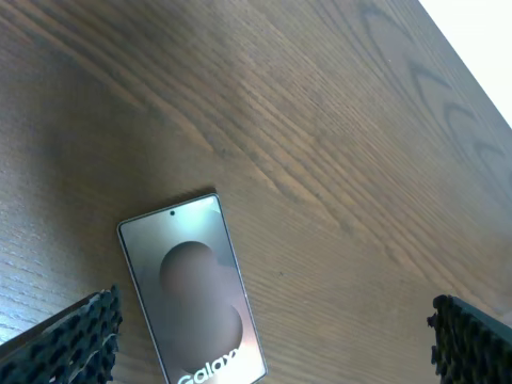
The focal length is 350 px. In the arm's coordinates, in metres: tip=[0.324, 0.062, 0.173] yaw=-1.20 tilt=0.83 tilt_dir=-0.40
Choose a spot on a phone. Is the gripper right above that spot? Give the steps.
Phone: pixel (176, 243)
Where the gripper would land: (125, 261)
Offset right in the picture ≈ 0.035 m
Offset up in the picture ≈ 0.012 m
Picture right, in the arm's axes = (cos(yaw), sin(yaw)) = (cos(-1.20), sin(-1.20)) = (0.362, -0.932)
Picture up, in the arm's axes = (-sin(yaw), cos(yaw)) = (0.932, 0.362)
Move = offset right · picture right + offset up · picture up = 0.035 · (0.362, -0.932) + 0.012 · (0.932, 0.362) = (0.024, -0.028) m
Target = tip + move = (0.324, 0.062) + (0.024, -0.028) = (0.348, 0.034) m
Length of the move = √(0.024² + (-0.028)²) = 0.037 m
Lined up (within 0.02 m)? 0.037 ≥ 0.02, so no
